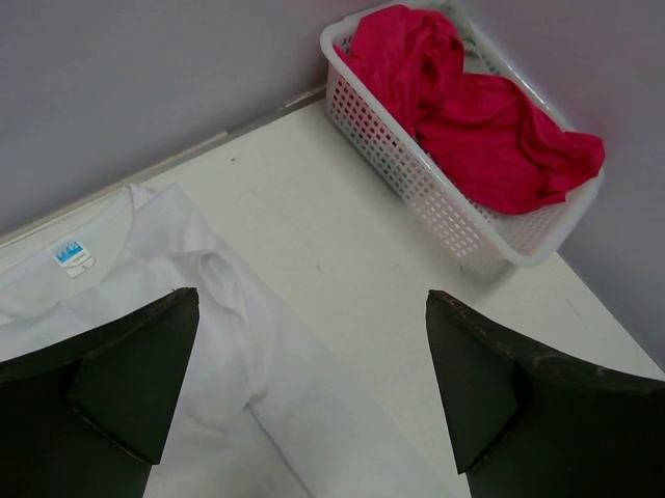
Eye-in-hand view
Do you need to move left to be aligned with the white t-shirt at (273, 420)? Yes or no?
Yes.

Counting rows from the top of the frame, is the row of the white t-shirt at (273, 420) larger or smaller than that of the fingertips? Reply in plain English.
The row number is larger for the white t-shirt at (273, 420).

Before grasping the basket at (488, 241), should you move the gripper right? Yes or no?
Yes.

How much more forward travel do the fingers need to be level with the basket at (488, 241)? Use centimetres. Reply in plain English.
In the gripper's forward direction, the gap from the tips to the basket at (488, 241) measures 19.2 centimetres.

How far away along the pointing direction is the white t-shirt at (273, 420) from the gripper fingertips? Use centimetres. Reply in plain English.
For the fingertips to be even with the white t-shirt at (273, 420), the arm must advance 3.3 centimetres.

